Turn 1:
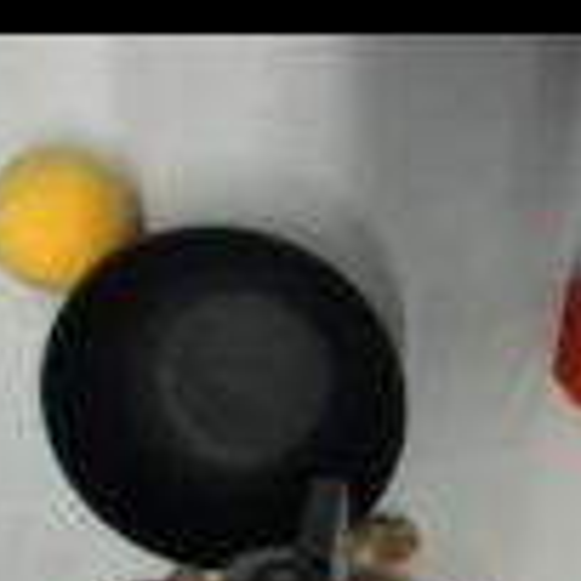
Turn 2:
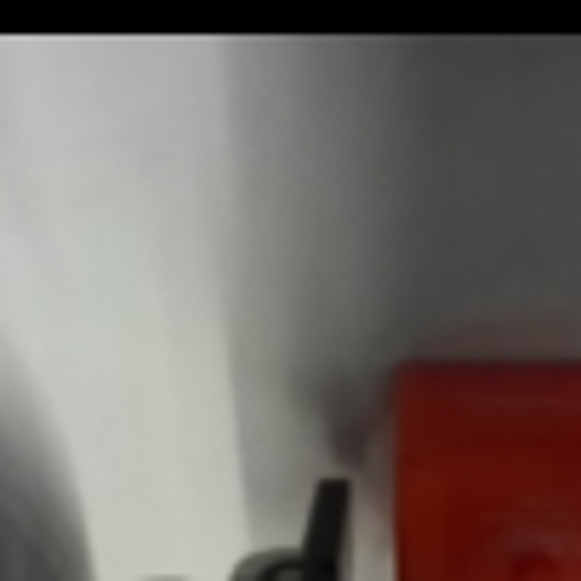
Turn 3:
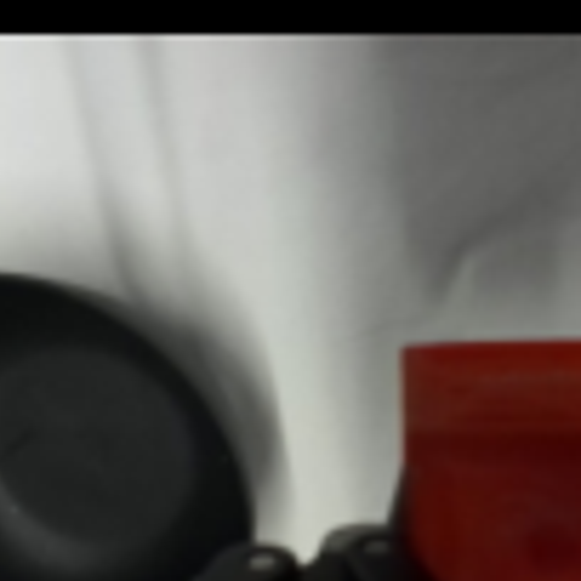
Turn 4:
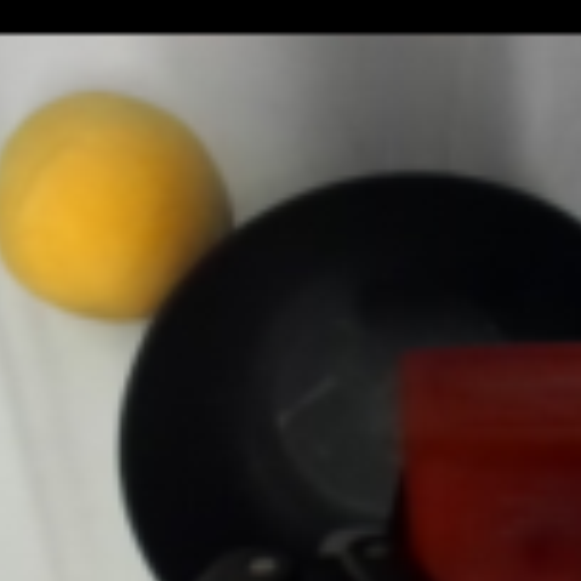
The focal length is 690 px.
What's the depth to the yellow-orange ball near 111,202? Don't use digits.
twenty-one centimetres
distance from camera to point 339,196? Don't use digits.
nineteen centimetres
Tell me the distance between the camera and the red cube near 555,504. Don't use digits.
eleven centimetres
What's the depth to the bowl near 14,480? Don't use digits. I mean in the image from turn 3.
thirty-two centimetres
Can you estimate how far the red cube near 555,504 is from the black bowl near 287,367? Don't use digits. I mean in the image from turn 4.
sixteen centimetres
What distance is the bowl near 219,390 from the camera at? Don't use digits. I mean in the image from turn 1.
thirty-nine centimetres
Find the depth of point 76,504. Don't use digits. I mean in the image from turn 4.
twenty-eight centimetres
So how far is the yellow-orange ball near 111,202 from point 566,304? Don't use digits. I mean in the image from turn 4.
fourteen centimetres
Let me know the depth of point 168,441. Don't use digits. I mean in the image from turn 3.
thirty-one centimetres
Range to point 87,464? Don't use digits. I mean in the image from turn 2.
eighteen centimetres
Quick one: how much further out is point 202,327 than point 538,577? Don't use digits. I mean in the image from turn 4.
eleven centimetres
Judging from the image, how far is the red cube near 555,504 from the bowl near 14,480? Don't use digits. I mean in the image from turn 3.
twenty-eight centimetres
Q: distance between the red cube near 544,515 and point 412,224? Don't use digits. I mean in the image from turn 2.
seven centimetres
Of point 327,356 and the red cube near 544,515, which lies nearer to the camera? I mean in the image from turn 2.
the red cube near 544,515
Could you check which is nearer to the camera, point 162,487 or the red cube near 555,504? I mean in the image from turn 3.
the red cube near 555,504
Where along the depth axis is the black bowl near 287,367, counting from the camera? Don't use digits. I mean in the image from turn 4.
twenty-six centimetres
